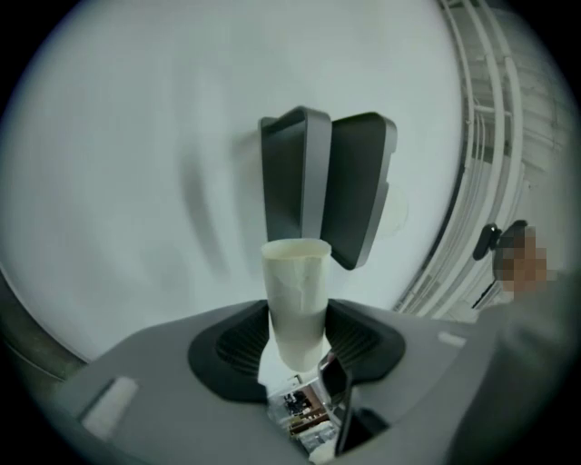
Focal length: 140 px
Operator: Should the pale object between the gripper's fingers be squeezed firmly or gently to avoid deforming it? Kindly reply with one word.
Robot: Gently
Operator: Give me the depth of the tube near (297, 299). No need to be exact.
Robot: roughly 83 millimetres
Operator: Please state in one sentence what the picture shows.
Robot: A wide-angle view shows a gripper with black ridged fingers around a pale cylindrical object, in front of two dark grey block-like objects on a white surface.
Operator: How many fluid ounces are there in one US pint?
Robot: 16 US fluid ounces
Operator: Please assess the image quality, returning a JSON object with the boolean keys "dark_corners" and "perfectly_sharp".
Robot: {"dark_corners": true, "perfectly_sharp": false}
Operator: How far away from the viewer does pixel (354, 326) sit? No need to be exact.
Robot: roughly 70 millimetres
